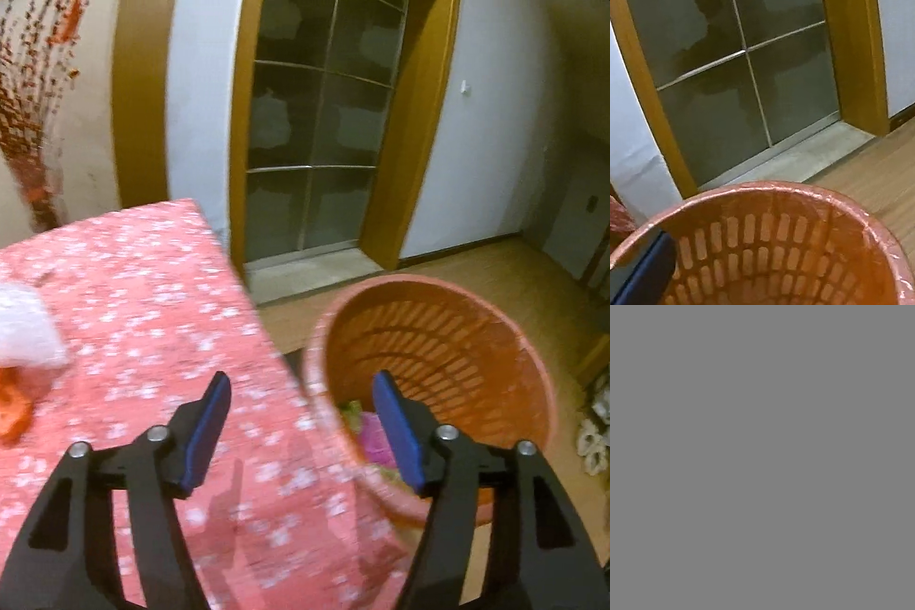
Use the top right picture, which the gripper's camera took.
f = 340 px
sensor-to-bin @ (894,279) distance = 22 centimeters
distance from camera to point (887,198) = 132 centimeters
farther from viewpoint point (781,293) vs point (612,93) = point (612,93)
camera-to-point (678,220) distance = 35 centimeters
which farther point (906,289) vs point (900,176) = point (900,176)
